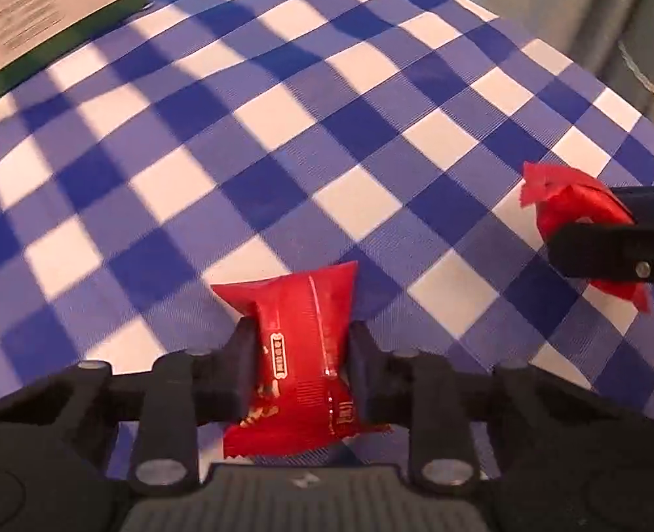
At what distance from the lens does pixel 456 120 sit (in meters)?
0.224

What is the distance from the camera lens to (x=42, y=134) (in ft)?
0.660

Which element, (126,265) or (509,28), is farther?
(509,28)

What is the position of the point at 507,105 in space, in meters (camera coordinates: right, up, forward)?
(0.095, 0.081, 0.232)

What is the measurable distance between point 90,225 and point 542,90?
0.238 metres

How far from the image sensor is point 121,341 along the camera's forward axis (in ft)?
0.543

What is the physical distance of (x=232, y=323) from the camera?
0.566 feet

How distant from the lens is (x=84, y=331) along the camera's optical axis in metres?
0.165

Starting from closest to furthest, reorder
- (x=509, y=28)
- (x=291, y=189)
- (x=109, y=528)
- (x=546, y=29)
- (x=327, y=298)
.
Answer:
(x=109, y=528), (x=327, y=298), (x=291, y=189), (x=509, y=28), (x=546, y=29)

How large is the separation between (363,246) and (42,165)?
148 millimetres

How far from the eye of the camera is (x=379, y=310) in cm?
18.0

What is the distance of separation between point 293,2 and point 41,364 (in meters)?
0.230

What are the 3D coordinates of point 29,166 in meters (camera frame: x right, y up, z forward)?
(-0.137, 0.043, 0.193)

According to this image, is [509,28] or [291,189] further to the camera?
[509,28]

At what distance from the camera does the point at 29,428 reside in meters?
0.065

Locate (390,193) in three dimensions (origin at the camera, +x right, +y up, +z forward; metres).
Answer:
(0.027, 0.030, 0.203)

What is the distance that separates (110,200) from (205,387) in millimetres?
126

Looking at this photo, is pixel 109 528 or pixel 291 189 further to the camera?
pixel 291 189

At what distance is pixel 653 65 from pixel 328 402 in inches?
44.62

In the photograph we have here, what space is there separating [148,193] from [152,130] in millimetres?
34

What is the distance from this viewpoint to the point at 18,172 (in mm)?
191

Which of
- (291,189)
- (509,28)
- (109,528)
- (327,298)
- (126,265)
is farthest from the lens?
(509,28)

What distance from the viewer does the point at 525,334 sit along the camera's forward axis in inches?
7.04
